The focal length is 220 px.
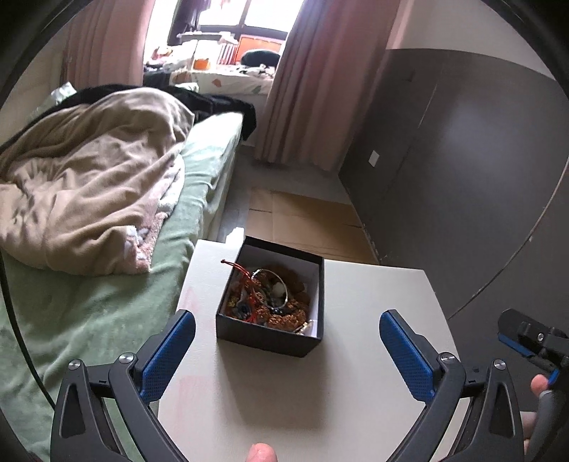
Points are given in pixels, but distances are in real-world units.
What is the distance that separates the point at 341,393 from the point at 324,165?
1621mm

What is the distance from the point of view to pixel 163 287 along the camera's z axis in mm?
256

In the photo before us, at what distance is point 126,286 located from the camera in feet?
0.76

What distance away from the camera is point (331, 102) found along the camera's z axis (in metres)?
1.24

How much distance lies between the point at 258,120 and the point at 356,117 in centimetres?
71.3

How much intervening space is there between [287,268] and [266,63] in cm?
164.0

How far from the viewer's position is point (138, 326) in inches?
8.06

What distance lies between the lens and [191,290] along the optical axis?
257 mm

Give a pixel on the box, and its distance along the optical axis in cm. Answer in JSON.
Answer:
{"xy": [270, 334], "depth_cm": 19.6}

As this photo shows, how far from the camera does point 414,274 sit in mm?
385

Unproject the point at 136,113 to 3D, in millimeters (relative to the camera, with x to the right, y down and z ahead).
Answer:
(-359, -321, 361)

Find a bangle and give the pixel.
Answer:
(281, 281)

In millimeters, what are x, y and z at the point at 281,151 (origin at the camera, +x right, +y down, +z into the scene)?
(-32, -695, 1492)

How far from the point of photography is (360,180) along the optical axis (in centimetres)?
136.9

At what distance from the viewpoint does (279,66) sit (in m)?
1.02

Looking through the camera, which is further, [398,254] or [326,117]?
[326,117]

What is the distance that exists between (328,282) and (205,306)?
0.18 m

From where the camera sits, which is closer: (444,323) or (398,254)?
(444,323)
